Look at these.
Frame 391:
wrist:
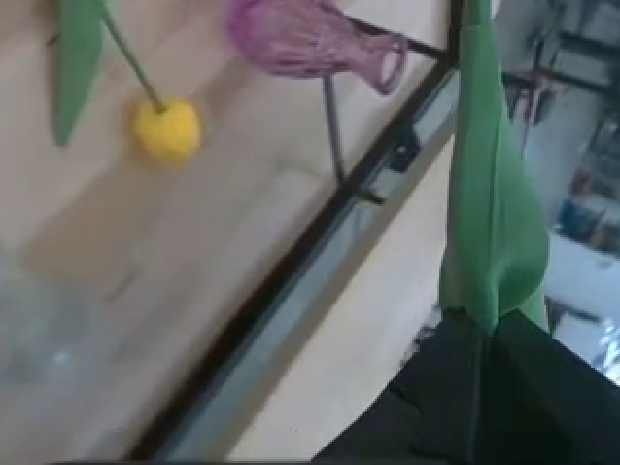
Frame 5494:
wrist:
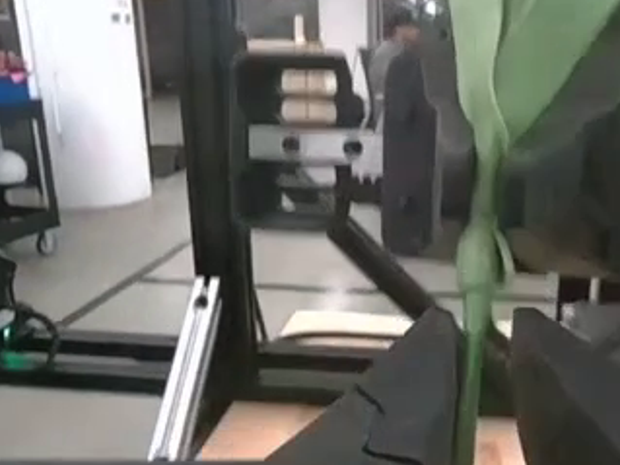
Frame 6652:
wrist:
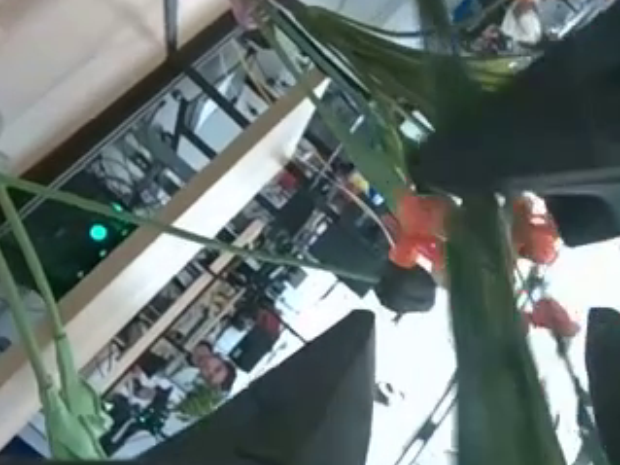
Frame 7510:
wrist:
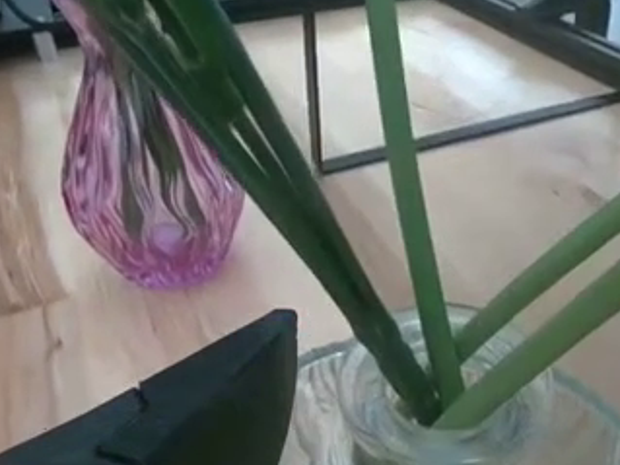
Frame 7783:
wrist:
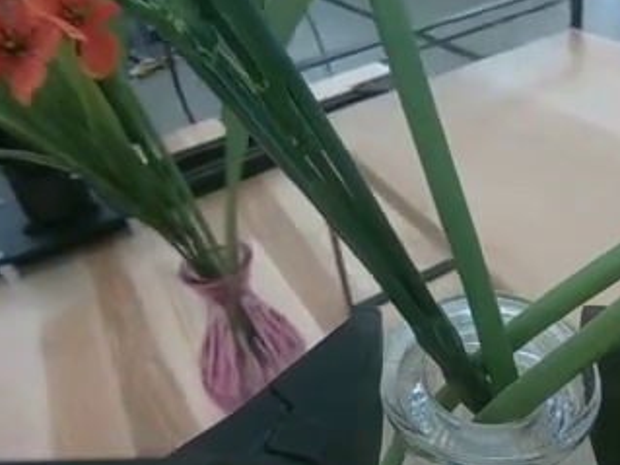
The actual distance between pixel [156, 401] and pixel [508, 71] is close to 303 millimetres.
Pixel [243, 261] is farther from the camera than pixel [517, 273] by 115 millimetres.
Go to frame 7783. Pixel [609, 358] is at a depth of 82 millimetres.
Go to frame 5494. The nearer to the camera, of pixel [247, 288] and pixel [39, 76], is pixel [247, 288].
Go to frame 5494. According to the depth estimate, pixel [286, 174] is 209 millimetres from the camera.
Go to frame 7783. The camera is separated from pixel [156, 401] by 424 millimetres.
